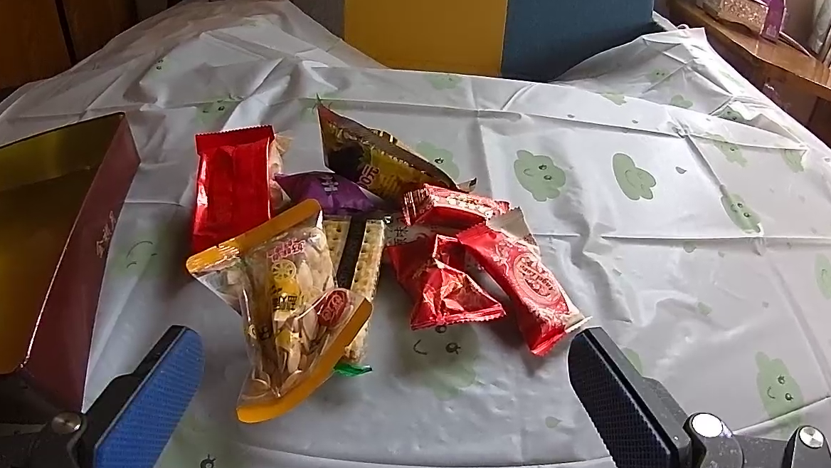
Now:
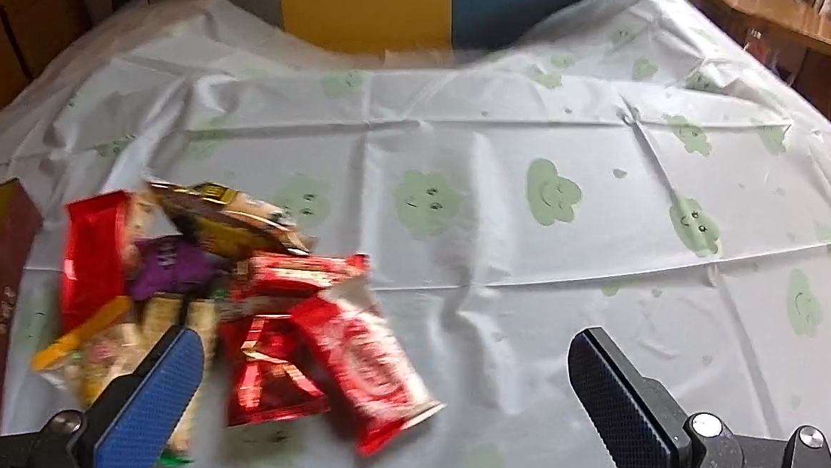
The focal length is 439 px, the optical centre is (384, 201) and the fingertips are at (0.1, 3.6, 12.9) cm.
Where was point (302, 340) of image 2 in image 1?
[472, 260]
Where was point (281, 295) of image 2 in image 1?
[442, 225]
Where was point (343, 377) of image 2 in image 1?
[517, 287]
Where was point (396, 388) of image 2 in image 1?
[557, 299]
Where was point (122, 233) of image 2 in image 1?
[267, 165]
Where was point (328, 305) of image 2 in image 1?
[492, 232]
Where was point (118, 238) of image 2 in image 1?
[265, 168]
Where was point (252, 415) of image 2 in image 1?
[440, 318]
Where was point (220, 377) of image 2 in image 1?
[385, 295]
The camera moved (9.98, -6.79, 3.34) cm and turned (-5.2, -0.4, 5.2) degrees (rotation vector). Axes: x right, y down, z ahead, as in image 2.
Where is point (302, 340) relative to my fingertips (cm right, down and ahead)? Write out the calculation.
Match in image 1: (472, 260)
Lens distortion: small
Without the rotation = (472, 260) rotated by (5.2, 0.4, -5.2) degrees = (478, 212)
Disparity in x = 478 - 302 = 176 px
Pixels from centre = 478 - 384 = 94 px
Depth = (focal length * move right - pixels from centre * move ahead) / disparity = (439 * 9.98 - 94 * 3.34) / 176 = (4381.22 - 313.96) / 176 = 4067.26 / 176 = 23.1 cm
Right of the camera ≈ -4.5 cm
Down from the camera ≈ 7.7 cm
Offset = (right, down, depth) - fingertips = (-4.5, 7.7, 23.1) - (0.1, 3.6, 12.9) = (-4.6, 4.1, 10.2) cm
Between the fingers? no
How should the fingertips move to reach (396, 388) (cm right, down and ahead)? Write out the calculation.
Match in image 1: (557, 299)
Lens distortion: too large to triangulate
Depth by eye ≈ 20.5 cm
Right of the camera ≈ 0.6 cm
Down from the camera ≈ 9.3 cm
Offset = (right, down, depth) - fingertips = (0.6, 9.3, 20.5) - (0.1, 3.6, 12.9) = (0.5, 5.7, 7.6) cm
Between the fingers? no
